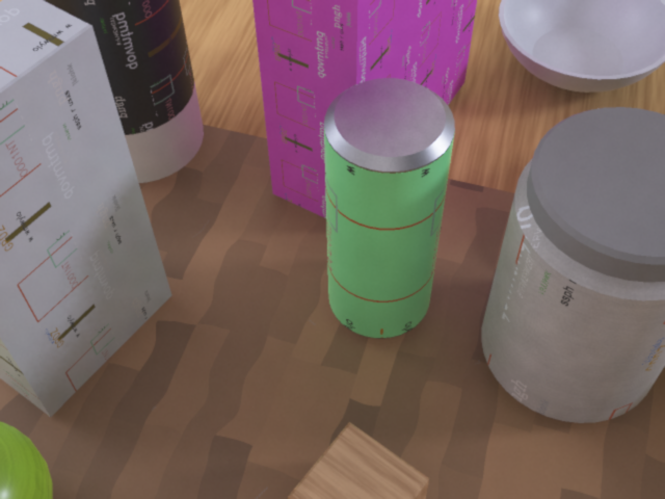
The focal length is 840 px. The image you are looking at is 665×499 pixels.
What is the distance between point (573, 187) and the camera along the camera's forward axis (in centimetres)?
32.0

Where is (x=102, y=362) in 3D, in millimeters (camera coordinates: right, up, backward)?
(-115, -56, -423)

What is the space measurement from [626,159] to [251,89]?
0.28 m

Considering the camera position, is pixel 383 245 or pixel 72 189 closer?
pixel 72 189

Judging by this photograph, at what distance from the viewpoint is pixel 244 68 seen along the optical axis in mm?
560

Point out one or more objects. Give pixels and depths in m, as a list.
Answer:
- jar (584,269): 0.317 m
- bowl (586,41): 0.567 m
- can (384,202): 0.341 m

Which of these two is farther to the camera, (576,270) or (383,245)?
(383,245)

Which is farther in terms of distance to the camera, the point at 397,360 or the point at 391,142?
the point at 397,360

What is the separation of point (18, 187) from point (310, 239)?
0.19m

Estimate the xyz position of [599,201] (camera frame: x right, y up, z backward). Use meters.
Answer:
(0.100, 0.018, -0.316)

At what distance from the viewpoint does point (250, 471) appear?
0.39 m

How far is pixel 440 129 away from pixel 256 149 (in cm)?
20.0

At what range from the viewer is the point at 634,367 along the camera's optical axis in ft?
1.17

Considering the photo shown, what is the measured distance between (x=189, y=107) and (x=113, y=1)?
0.10 metres

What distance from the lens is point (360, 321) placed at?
0.42m

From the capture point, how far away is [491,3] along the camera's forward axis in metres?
0.60

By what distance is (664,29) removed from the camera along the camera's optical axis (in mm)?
538

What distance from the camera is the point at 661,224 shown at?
1.014 ft
